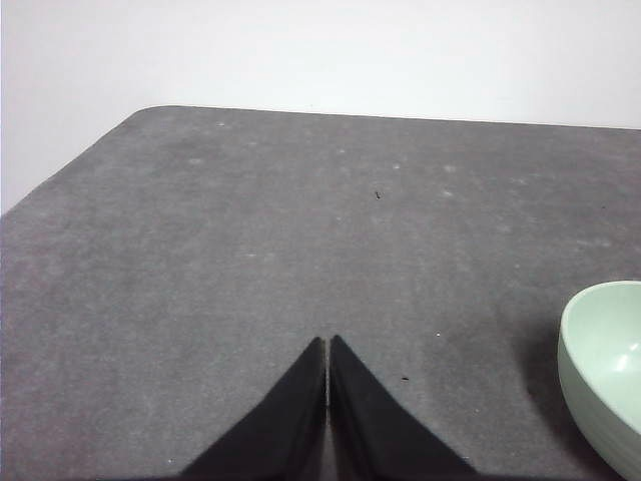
Q1. Across and up/down, how far is the green bowl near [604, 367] from where the TCP is pointing?
[A] 6.5 inches right, 3.8 inches up [B] 6.5 inches left, 3.8 inches up [C] 6.5 inches left, 3.8 inches down [D] 6.5 inches right, 3.8 inches down
A1. [D] 6.5 inches right, 3.8 inches down

Q2. How far must the jaws travel forward to reach the level of the green bowl?
[A] 10.6 inches [B] 5.0 inches [C] 7.3 inches
A2. [B] 5.0 inches

